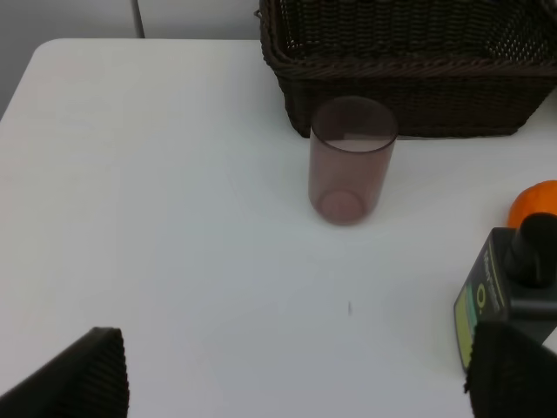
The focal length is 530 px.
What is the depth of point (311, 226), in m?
0.470
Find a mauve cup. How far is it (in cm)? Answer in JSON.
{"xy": [350, 161], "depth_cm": 39.9}
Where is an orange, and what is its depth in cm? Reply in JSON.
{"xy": [538, 205], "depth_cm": 43.0}
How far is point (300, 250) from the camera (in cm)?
45.3
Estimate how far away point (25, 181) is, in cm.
49.5
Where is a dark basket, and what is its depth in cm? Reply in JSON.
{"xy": [410, 62], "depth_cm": 46.0}
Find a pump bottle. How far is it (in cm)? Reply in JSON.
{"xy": [509, 295], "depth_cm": 30.5}
